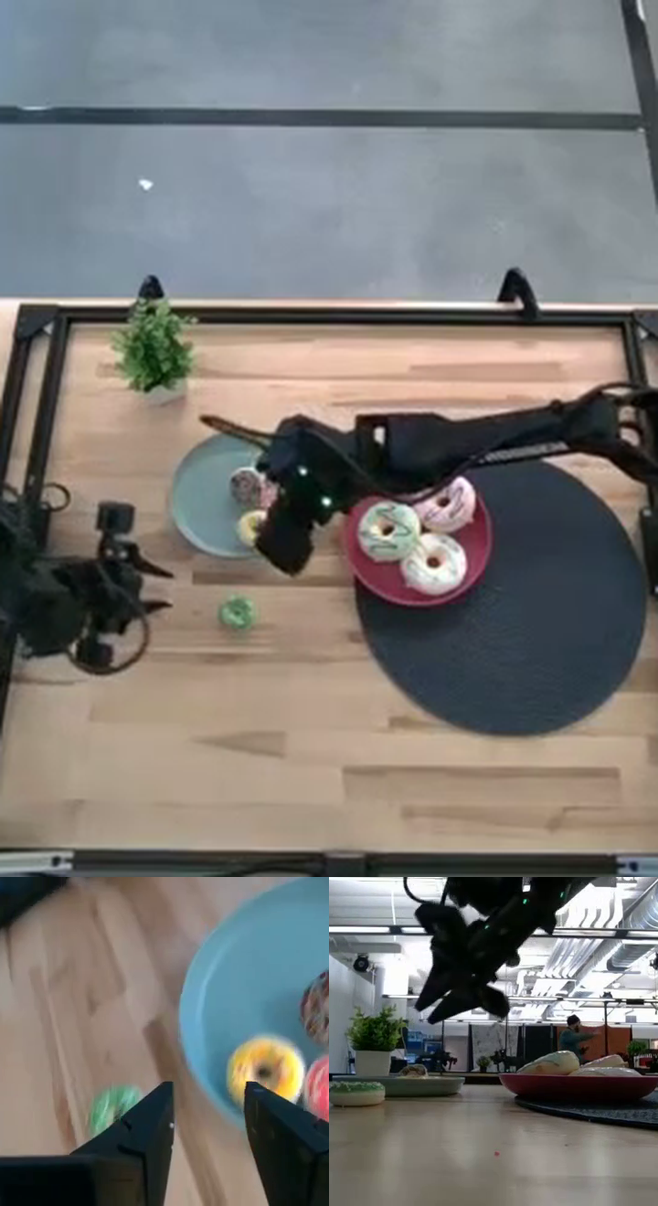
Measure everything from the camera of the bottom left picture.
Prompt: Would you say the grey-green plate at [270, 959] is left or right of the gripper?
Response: Right, as far as I can tell.

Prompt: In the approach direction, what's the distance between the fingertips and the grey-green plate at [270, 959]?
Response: Around 130 mm to go.

